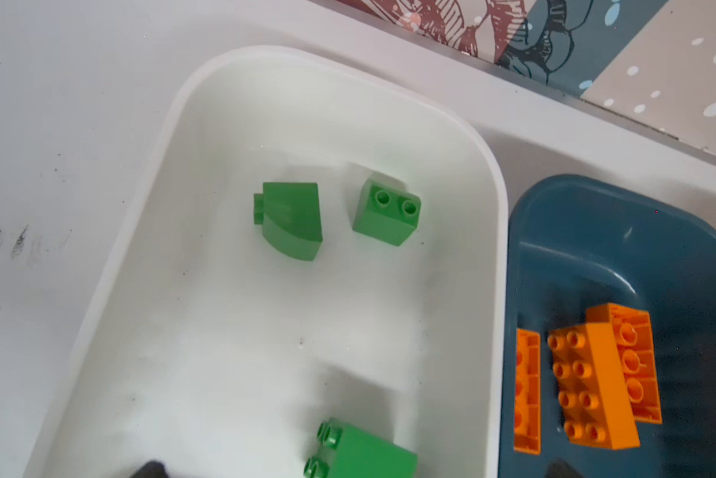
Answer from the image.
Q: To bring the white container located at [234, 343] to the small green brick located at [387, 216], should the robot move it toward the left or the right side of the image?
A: right
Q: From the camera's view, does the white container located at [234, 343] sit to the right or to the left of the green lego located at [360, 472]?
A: left
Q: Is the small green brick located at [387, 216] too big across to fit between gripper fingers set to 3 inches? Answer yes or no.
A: no
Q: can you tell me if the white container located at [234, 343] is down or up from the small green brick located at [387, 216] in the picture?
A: down
